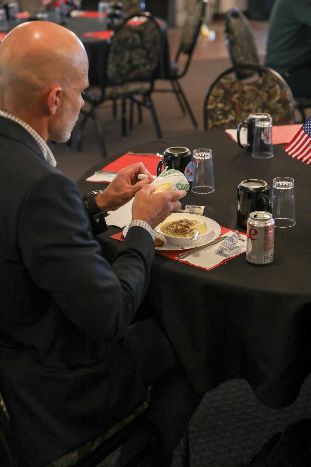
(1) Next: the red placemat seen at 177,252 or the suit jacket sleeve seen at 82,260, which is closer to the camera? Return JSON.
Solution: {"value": "suit jacket sleeve"}
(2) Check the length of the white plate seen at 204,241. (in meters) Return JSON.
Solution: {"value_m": 0.24}
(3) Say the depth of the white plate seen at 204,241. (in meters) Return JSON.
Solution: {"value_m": 1.78}
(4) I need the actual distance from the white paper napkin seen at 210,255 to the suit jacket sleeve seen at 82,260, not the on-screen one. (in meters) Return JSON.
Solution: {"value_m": 0.40}
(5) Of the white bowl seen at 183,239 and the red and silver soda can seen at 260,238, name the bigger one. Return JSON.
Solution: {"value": "white bowl"}
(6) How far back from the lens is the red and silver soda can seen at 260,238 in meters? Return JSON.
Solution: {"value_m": 1.66}
